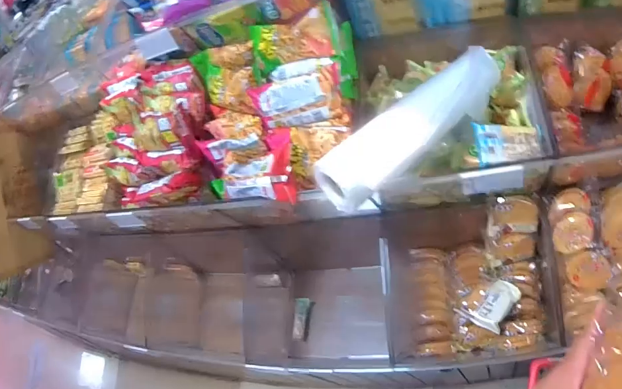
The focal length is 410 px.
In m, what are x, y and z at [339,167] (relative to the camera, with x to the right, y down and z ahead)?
(0.039, -0.036, 0.549)

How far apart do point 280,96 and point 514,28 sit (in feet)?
1.50

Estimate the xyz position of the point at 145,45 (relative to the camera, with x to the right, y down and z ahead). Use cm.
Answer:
(-36.4, -29.3, 77.1)

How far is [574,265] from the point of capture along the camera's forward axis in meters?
0.60

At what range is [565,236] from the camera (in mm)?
628

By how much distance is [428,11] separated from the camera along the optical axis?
2.109 feet

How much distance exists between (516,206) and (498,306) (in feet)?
0.65

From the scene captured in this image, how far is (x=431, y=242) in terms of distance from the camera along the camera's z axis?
33.63 inches

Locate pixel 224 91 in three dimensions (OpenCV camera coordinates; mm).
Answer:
(-165, -182, 722)

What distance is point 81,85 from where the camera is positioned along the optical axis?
97.3cm

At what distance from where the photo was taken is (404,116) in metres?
0.56

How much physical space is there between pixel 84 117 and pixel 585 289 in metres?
1.27

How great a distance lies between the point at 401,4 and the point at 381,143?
273 mm

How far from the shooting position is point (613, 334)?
11.25 inches

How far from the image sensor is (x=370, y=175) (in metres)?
0.54

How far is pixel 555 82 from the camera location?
2.058ft
